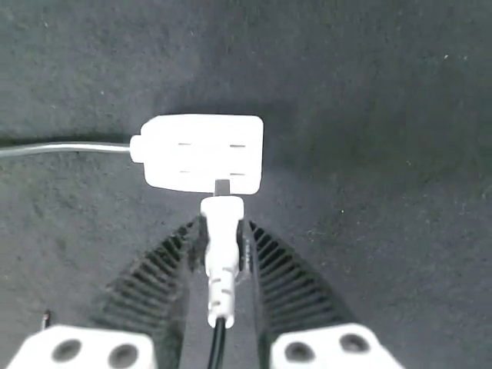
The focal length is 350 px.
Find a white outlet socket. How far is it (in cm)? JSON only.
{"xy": [201, 151], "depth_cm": 14.5}
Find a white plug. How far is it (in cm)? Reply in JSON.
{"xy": [224, 246], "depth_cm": 12.3}
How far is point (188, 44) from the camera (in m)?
0.14
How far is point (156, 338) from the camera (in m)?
0.08
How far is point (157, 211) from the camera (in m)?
0.17
